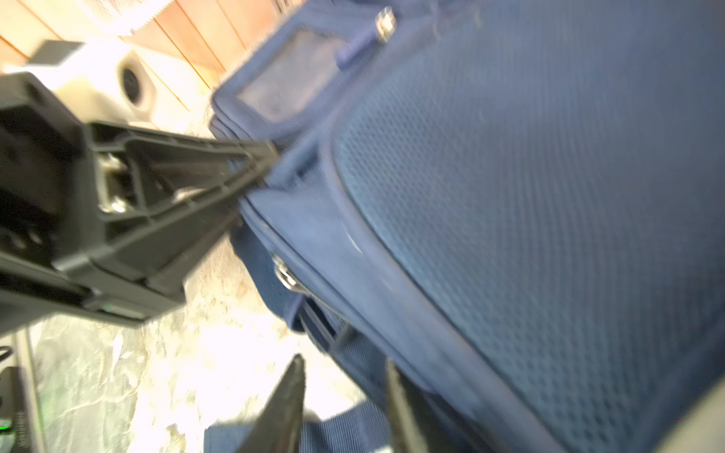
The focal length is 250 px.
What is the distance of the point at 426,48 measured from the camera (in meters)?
0.104

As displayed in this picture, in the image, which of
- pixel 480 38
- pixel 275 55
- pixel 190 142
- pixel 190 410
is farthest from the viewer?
pixel 275 55

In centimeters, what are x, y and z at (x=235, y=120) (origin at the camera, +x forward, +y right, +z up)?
(18.9, -8.2, 7.1)

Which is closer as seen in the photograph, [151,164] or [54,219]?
[54,219]

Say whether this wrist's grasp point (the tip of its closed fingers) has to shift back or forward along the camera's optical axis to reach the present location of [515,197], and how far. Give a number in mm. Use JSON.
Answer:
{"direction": "back", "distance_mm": 24}

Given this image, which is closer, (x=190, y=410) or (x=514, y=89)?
(x=514, y=89)

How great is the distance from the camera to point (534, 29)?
95 millimetres

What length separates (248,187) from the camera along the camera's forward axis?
0.120 m

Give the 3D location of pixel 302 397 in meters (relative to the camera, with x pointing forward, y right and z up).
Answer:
(0.086, -0.015, -0.056)

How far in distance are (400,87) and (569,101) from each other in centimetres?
5.4

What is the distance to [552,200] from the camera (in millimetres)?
68

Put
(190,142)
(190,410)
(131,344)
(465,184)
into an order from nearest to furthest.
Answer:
(465,184) → (190,142) → (190,410) → (131,344)

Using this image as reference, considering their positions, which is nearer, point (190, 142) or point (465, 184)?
point (465, 184)

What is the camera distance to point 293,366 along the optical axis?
0.084 m

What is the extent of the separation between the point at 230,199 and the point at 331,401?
0.140 meters

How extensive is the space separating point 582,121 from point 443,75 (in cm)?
4.6

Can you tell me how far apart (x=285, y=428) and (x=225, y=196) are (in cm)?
8.5

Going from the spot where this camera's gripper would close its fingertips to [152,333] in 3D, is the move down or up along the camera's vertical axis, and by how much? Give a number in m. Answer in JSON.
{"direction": "down", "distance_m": 0.055}

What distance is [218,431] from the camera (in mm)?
185

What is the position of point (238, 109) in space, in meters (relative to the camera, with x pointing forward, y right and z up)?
(0.200, -0.084, 0.083)

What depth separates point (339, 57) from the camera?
0.161 meters

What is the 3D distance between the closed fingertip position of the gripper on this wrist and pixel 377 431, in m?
0.082

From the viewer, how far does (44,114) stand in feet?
0.298

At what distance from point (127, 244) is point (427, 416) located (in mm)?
105

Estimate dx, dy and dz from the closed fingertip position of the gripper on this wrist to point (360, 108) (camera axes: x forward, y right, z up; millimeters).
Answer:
(1, 6, 90)

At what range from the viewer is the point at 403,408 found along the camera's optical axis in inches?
2.75

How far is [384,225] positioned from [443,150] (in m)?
0.031
